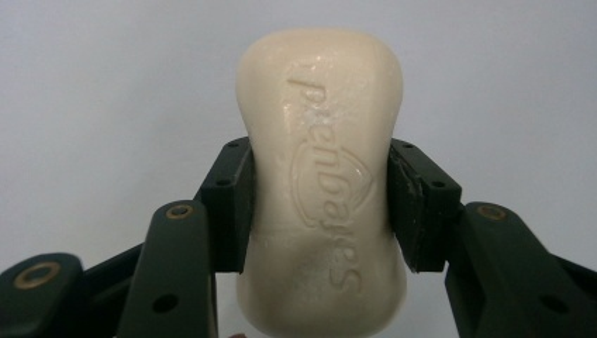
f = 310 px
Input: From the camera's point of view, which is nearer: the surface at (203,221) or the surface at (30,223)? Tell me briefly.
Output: the surface at (203,221)
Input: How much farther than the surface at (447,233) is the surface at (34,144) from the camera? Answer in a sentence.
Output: That's about 82 millimetres.
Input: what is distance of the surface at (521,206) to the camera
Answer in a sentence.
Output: I'd say 164 millimetres.
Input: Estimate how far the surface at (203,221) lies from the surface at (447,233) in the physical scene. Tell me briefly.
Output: Best guess: 60 millimetres.
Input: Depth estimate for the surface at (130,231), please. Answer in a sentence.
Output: I'd estimate 155 millimetres.
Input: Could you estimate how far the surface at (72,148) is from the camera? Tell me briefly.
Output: About 159 millimetres from the camera.
